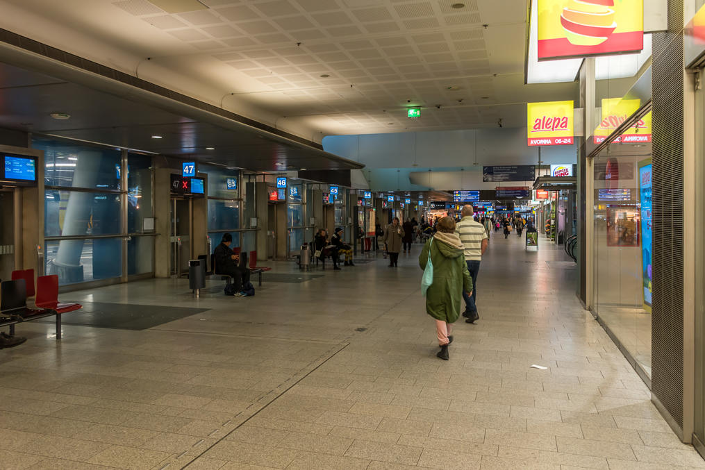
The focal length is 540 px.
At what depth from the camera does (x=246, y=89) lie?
11797 mm

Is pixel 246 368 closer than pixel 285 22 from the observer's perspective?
Yes

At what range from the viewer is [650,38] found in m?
4.86

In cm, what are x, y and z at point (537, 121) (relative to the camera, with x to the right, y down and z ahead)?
(374, -228, 1092)

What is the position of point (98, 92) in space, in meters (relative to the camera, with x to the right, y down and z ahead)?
(-3.41, -1.91, 7.28)

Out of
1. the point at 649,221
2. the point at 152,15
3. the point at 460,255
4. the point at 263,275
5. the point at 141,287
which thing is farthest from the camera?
the point at 263,275

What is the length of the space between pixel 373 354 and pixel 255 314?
3224 mm

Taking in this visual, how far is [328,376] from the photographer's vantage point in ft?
18.0

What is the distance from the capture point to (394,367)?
5844 mm

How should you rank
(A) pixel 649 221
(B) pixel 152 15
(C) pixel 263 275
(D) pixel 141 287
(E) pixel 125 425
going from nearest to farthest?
(E) pixel 125 425 → (A) pixel 649 221 → (B) pixel 152 15 → (D) pixel 141 287 → (C) pixel 263 275

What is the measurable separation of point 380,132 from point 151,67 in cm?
909

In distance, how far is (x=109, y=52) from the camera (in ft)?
29.2

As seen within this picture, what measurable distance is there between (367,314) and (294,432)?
5117 millimetres

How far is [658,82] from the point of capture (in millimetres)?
4430

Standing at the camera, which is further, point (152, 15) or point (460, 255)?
point (152, 15)

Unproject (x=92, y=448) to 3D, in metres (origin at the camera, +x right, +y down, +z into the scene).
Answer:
(-1.80, 1.48, 3.76)

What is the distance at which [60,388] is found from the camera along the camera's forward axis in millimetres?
5129

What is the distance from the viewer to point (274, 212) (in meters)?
21.6

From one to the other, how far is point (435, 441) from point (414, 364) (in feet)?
6.99

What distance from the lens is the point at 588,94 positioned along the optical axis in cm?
927

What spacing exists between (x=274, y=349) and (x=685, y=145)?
481cm

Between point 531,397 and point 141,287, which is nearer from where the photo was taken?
point 531,397

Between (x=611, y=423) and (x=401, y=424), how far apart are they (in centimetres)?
165
